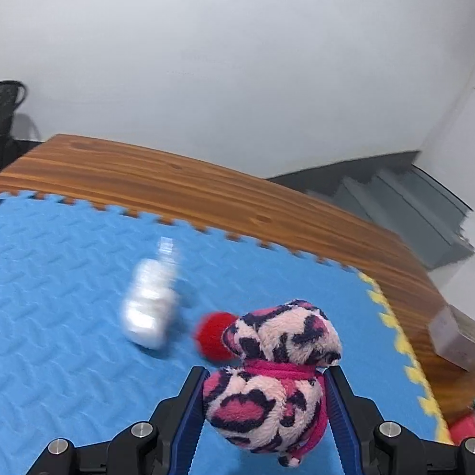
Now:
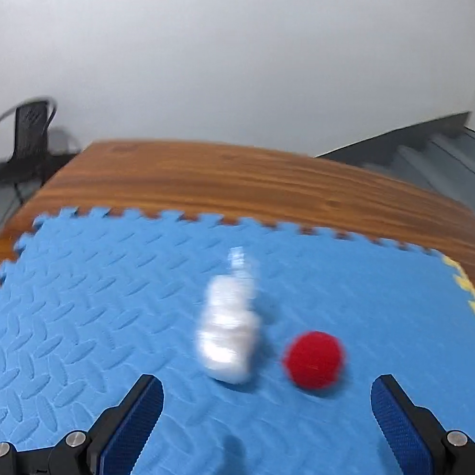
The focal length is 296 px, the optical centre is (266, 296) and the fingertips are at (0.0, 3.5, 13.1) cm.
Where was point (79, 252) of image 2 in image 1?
[33, 229]
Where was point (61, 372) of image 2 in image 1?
[7, 326]
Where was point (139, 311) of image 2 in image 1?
[79, 284]
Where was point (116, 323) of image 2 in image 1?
[58, 291]
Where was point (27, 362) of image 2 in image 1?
out of view
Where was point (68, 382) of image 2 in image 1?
[12, 336]
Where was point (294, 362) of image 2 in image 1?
[204, 337]
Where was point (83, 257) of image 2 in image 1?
[36, 234]
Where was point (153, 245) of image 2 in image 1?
[97, 232]
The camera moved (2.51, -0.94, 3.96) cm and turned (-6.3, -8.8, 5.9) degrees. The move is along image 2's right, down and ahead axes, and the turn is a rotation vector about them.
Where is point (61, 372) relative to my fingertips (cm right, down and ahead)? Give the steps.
In image 1: (7, 326)
Lens distortion: too large to triangulate
Depth by eye ~ 15.9 cm
Right of the camera ~ -13.8 cm
Down from the camera ~ 5.1 cm
From the fingertips = (right, down, depth) - fingertips = (-13.8, 5.1, 15.9) - (0.0, 3.5, 13.1) = (-13.8, 1.6, 2.8) cm
Between the fingers? no
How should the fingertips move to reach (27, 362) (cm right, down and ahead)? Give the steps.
In image 1: out of view, so can't triangulate
Depth by eye ~ 15.4 cm
Right of the camera ~ -16.9 cm
Down from the camera ~ 4.6 cm
From the fingertips = (right, down, depth) - fingertips = (-16.9, 4.6, 15.4) - (0.0, 3.5, 13.1) = (-16.9, 1.1, 2.3) cm
Between the fingers? no
